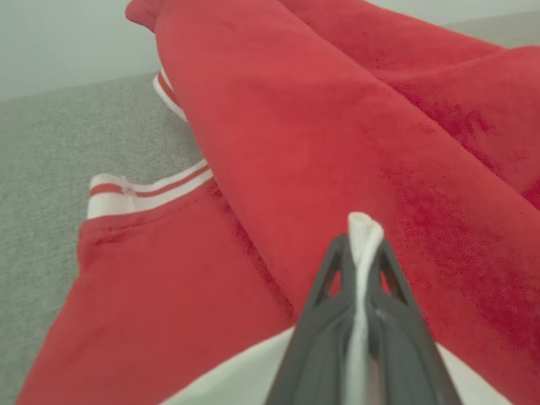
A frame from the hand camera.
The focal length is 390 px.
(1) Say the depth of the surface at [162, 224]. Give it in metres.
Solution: 0.166
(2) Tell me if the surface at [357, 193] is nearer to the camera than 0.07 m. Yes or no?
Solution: No.
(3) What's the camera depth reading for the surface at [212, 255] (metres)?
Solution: 0.150
